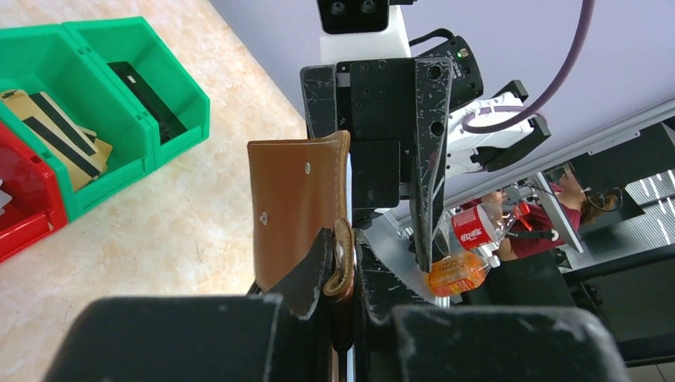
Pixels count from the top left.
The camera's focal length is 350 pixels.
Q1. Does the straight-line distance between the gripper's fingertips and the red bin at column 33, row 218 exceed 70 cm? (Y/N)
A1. N

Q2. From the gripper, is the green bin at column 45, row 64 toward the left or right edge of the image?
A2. left

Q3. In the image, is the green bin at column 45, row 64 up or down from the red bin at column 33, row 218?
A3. up

